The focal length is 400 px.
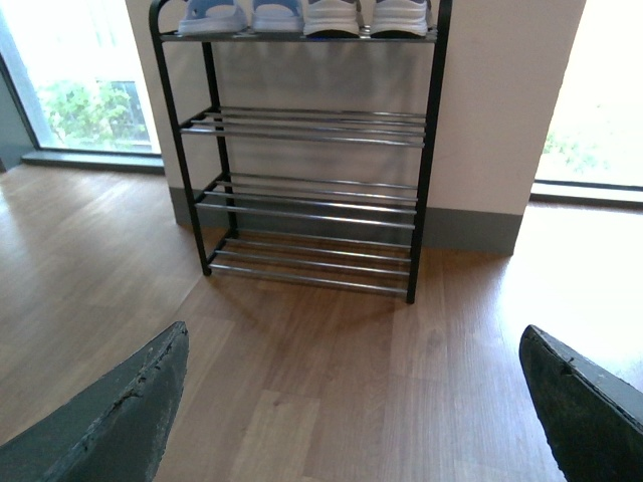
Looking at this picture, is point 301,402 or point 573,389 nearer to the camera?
point 573,389

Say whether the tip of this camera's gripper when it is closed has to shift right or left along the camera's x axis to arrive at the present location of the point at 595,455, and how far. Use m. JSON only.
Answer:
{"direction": "right", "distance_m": 0.044}

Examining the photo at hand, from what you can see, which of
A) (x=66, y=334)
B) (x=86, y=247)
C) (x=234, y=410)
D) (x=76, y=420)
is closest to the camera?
(x=76, y=420)

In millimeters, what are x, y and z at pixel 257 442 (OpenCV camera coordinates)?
(-102, 313, 633)

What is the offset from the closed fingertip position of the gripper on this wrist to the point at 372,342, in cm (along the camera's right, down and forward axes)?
(9.2, 16.9, 68.7)

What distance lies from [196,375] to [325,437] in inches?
10.55

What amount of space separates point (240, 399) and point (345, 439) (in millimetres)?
195

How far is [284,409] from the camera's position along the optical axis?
0.678m

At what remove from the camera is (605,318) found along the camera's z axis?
0.824 metres

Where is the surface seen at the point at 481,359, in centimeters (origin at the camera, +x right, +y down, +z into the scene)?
(29.8, 21.3, 74.2)

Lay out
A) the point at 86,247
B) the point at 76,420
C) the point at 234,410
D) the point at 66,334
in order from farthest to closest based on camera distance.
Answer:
the point at 86,247, the point at 66,334, the point at 234,410, the point at 76,420

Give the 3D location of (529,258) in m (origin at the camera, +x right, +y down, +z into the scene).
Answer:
(0.527, 0.033, 1.006)

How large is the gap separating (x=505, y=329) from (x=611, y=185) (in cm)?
72.8

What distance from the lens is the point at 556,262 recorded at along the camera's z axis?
99.2 cm

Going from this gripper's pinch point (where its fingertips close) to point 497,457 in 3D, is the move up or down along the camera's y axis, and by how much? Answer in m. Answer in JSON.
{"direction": "down", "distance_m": 0.294}

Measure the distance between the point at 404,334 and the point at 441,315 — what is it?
4.00 inches

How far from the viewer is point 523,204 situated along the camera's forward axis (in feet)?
3.087

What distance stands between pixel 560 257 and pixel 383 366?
0.593 meters

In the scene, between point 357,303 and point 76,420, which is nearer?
point 76,420

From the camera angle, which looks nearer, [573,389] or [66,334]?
[573,389]

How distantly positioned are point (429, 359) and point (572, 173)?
0.835 m

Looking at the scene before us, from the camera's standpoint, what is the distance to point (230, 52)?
35.07 inches

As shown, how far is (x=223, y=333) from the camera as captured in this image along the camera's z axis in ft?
2.689

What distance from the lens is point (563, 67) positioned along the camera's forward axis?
0.770m

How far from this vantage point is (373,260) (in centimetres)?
102.5

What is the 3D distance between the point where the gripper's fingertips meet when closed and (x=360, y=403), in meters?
0.631

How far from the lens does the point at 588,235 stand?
3.566 ft
